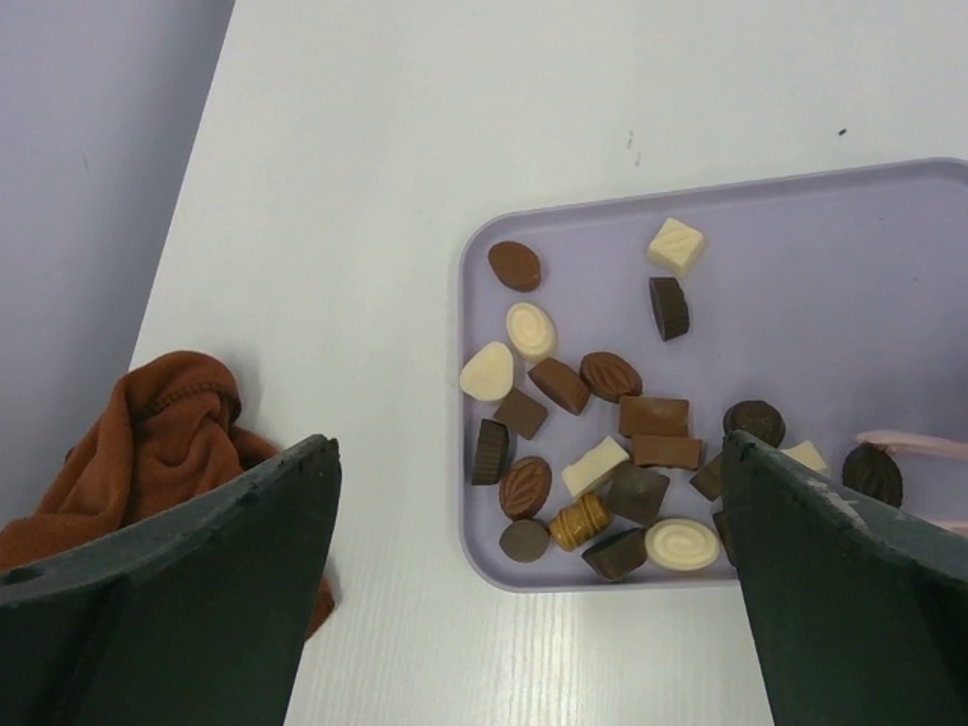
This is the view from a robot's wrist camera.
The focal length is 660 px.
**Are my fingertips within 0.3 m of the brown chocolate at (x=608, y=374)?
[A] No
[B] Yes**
B

